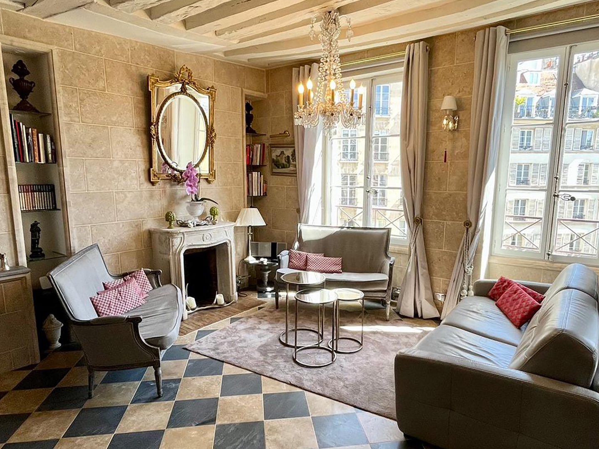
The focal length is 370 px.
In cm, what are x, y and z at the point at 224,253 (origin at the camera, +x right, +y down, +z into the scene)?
(-92, 36, 455)

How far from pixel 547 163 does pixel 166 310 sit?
12.1 feet

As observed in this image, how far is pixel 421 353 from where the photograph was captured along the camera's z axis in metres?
2.05

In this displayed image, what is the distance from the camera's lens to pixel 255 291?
4.99m

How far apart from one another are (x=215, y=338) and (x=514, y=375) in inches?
101

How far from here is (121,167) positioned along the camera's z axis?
377 centimetres

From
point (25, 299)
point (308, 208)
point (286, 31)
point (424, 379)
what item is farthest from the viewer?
point (308, 208)

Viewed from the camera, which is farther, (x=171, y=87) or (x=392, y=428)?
(x=171, y=87)

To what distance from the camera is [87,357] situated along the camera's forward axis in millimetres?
2619

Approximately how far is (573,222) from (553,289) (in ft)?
3.71

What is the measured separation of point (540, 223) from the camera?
349cm

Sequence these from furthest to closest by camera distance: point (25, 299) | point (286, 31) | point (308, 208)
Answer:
point (308, 208)
point (286, 31)
point (25, 299)

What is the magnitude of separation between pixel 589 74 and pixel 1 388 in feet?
17.6

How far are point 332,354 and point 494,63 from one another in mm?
3023

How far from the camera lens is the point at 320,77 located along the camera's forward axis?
3138 mm

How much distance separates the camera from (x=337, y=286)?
3.95m

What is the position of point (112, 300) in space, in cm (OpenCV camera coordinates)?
(-152, 62, 302)

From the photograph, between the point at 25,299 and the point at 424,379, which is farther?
the point at 25,299

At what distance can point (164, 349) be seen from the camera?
2.64 metres

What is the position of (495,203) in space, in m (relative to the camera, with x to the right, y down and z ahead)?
(2.00, -0.21, 3.70)

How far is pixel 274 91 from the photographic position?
508 cm

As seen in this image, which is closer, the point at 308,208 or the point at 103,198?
the point at 103,198

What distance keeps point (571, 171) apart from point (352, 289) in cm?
227
